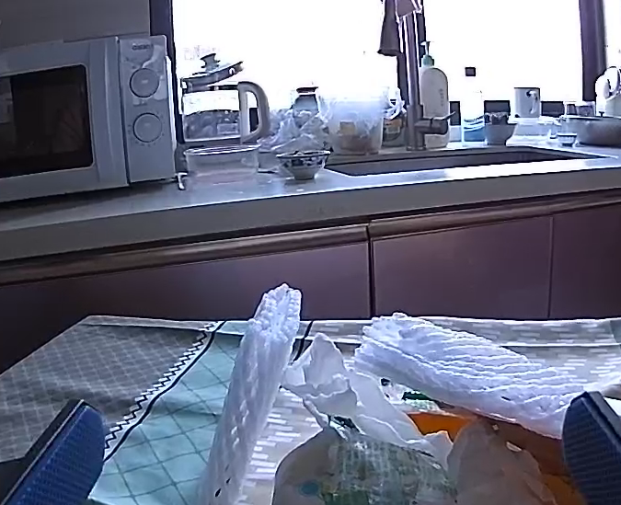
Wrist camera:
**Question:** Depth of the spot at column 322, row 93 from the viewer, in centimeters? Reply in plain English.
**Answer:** Relative to the camera, the spot at column 322, row 93 sits at a depth of 130.1 cm.

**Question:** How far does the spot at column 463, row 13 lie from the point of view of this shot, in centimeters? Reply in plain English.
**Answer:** The spot at column 463, row 13 sits 152.8 cm from the camera.

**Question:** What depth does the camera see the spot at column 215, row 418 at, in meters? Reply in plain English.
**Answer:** From the viewpoint of this photo, the spot at column 215, row 418 is 0.375 m away.

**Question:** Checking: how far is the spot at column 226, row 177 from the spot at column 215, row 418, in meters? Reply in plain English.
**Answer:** Measured in 3D, the distance from the spot at column 226, row 177 to the spot at column 215, row 418 is 0.641 m.

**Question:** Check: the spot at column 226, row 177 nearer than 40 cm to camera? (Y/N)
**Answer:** N.

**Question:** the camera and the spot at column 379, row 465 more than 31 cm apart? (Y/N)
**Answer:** N.

